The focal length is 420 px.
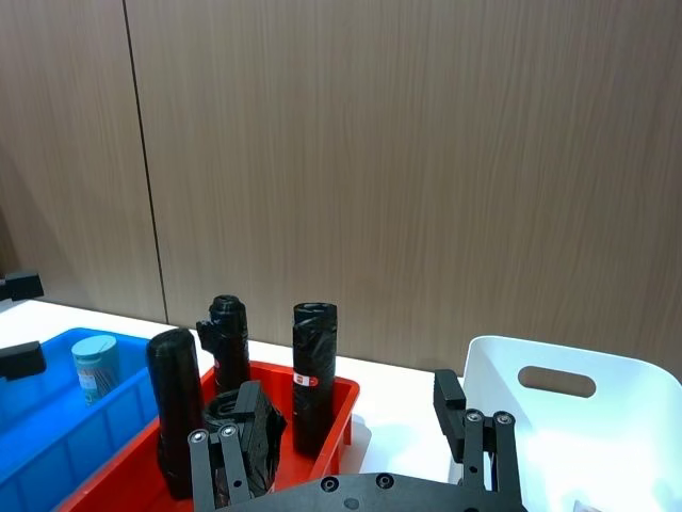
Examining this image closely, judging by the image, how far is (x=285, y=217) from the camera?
618 mm

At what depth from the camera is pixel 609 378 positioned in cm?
44.8

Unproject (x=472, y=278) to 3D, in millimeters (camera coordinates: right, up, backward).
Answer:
(179, -30, -561)

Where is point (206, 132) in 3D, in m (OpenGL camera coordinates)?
(-0.196, 0.183, -0.616)

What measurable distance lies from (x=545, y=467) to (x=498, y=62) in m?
0.451

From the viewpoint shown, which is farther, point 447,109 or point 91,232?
point 91,232

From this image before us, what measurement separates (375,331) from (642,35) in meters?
0.472

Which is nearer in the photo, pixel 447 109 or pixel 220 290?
pixel 447 109

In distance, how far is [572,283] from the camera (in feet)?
1.721

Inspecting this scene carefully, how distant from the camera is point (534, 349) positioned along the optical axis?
47.0cm

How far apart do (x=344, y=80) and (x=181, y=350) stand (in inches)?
14.93

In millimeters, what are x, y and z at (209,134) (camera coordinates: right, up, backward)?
(-191, 179, -616)

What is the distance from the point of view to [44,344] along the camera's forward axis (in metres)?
0.540

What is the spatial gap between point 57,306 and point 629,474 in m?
0.939

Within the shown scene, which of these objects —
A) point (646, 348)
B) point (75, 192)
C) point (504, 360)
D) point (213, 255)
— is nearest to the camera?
point (504, 360)

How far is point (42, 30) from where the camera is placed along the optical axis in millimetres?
642

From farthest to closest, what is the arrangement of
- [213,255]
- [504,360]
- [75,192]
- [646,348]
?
1. [75,192]
2. [213,255]
3. [646,348]
4. [504,360]

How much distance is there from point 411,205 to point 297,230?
0.563ft

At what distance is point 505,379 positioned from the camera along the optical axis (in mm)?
486

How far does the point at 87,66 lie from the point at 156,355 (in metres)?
0.524

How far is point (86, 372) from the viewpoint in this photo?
498mm

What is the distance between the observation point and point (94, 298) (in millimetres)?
786

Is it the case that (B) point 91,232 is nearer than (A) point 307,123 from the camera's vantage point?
No
